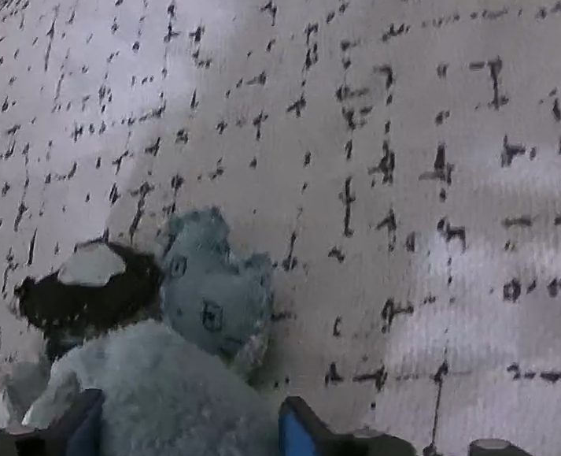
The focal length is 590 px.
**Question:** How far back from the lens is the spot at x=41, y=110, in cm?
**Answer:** 32.6 cm

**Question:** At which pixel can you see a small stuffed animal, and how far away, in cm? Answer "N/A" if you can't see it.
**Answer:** x=216, y=291, 19.1 cm

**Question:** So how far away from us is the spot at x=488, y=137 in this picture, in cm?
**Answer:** 17.7 cm

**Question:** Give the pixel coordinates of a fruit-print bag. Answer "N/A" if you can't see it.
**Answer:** N/A

